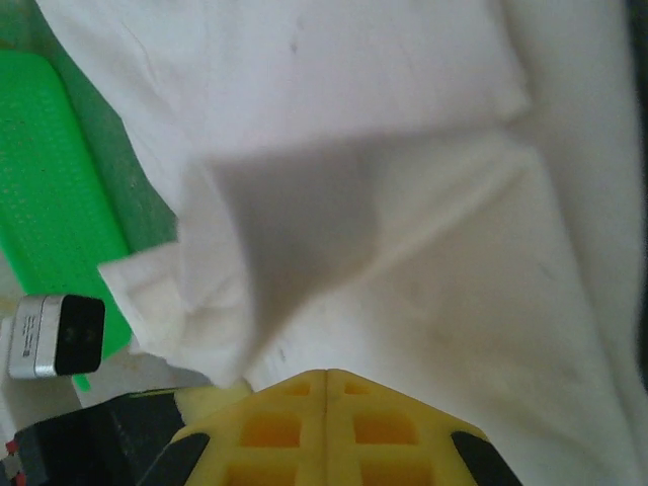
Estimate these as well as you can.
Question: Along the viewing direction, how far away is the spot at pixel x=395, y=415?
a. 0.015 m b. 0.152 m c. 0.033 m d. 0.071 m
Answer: d

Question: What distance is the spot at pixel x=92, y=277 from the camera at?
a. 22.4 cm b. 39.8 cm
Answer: b

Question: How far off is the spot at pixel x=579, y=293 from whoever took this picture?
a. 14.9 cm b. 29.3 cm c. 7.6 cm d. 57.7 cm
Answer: c

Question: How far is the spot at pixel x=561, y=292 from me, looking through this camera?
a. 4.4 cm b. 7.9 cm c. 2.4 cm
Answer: b

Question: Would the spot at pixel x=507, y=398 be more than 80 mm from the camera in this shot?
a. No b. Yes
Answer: b

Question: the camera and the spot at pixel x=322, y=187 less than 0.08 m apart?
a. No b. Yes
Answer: a

